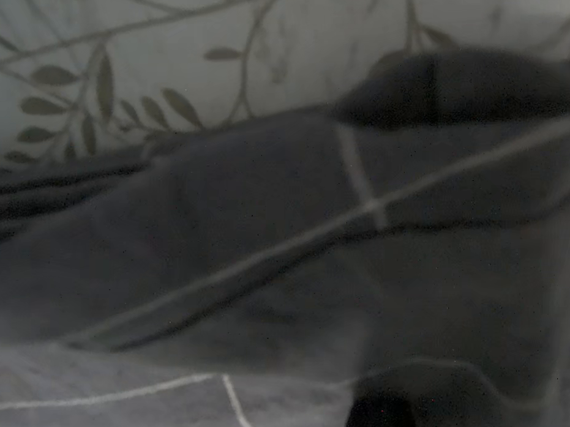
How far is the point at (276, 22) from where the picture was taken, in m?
approx. 0.065 m
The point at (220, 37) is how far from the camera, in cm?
approx. 7.0 cm
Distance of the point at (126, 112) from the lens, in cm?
approx. 8.4 cm
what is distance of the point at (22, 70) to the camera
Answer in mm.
approx. 87 mm
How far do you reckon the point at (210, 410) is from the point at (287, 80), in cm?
approx. 8.3 cm
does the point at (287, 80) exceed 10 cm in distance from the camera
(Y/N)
N
